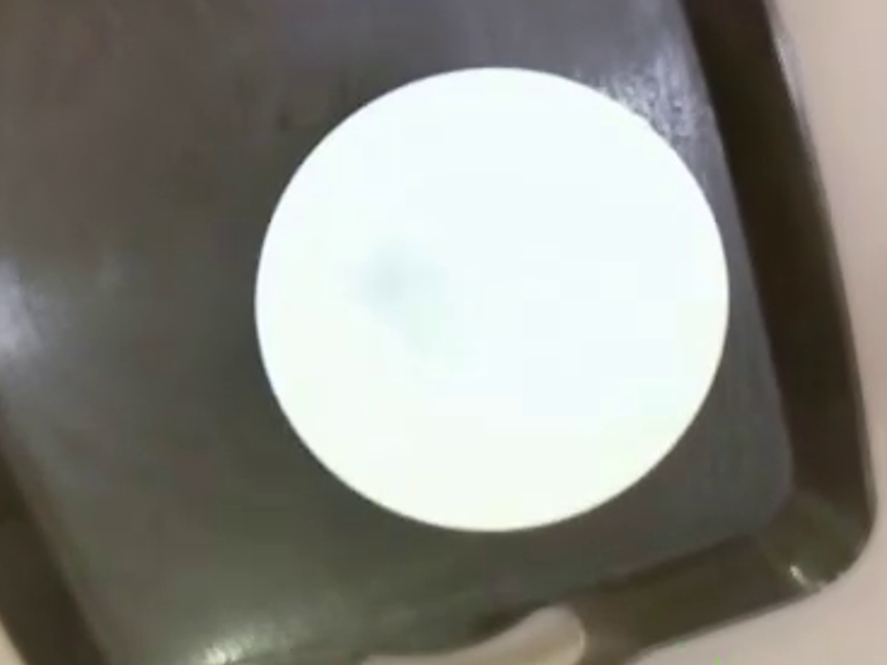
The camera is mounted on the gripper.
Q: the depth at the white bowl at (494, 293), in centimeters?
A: Approximately 20.7 cm.
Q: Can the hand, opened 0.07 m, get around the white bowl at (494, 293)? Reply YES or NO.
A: NO.
